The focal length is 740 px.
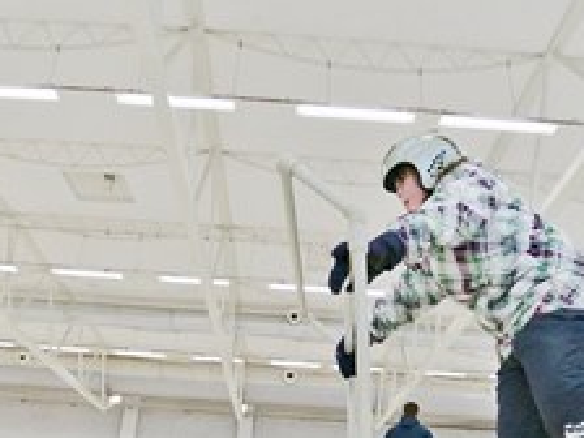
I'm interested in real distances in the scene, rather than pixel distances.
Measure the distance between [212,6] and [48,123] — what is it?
3711 mm

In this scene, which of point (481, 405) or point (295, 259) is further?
point (481, 405)

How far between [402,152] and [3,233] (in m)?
13.4

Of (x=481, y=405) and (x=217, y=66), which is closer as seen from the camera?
(x=217, y=66)

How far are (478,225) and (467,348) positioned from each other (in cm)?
1724

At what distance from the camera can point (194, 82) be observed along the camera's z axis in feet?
29.8

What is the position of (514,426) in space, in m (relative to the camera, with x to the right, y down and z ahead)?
(0.73, 0.68, 2.39)

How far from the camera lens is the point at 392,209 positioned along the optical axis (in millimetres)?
12306

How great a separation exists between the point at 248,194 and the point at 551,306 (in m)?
10.1

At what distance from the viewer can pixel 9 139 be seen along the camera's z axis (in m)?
11.1

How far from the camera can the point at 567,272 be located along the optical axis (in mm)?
2173

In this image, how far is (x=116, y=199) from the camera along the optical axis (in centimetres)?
1260

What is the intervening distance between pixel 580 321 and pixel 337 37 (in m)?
7.03

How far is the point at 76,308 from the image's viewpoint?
17673mm

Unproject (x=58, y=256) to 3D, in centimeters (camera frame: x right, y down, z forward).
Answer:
(-484, 82, 1544)

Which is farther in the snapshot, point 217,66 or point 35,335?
point 35,335

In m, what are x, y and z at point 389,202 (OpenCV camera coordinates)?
(1.58, -0.25, 11.93)

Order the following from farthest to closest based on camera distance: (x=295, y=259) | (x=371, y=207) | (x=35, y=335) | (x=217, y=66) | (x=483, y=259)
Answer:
(x=35, y=335) > (x=371, y=207) > (x=217, y=66) > (x=295, y=259) > (x=483, y=259)

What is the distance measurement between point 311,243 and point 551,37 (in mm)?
6328

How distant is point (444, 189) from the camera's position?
7.48 ft

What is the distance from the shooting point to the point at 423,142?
2.55 metres

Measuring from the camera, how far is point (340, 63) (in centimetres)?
893

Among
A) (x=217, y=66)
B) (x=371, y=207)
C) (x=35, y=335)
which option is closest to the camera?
(x=217, y=66)
